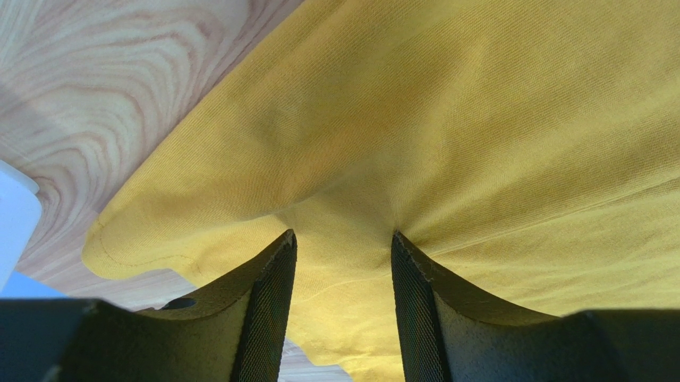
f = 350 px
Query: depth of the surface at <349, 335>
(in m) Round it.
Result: 0.23 m
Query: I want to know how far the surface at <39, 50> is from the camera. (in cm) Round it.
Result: 11 cm
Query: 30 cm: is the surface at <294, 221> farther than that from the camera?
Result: nope
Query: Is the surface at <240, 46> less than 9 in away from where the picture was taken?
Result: yep
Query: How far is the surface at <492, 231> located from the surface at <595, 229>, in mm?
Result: 37 mm
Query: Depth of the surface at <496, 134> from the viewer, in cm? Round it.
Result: 10 cm
